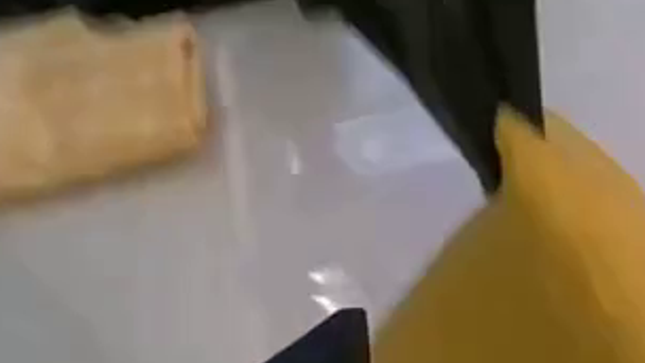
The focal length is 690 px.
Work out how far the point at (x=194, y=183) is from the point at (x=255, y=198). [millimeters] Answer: 44 millimetres
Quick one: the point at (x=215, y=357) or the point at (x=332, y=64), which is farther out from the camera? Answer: the point at (x=332, y=64)
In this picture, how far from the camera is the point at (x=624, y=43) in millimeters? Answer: 474 millimetres
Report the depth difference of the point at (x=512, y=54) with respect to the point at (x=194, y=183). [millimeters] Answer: -309 millimetres
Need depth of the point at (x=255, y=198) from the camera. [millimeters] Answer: 450 millimetres
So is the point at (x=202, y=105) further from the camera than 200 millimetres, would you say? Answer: yes
